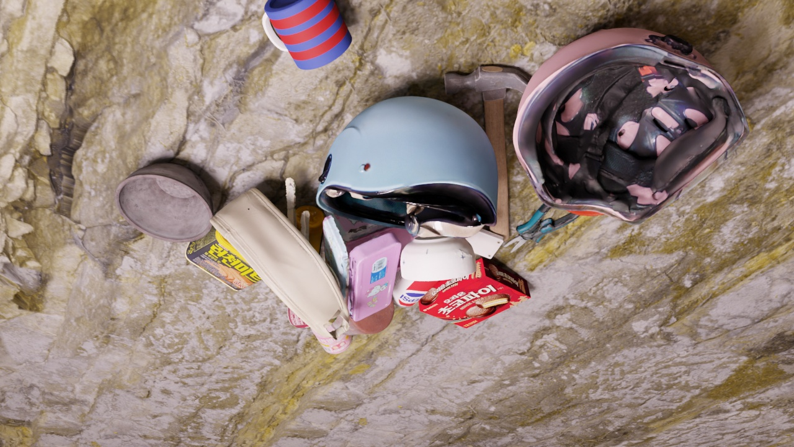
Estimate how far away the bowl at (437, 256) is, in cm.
78.9
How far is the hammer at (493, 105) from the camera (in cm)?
83.2
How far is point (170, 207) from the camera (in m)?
0.85
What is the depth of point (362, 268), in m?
0.82
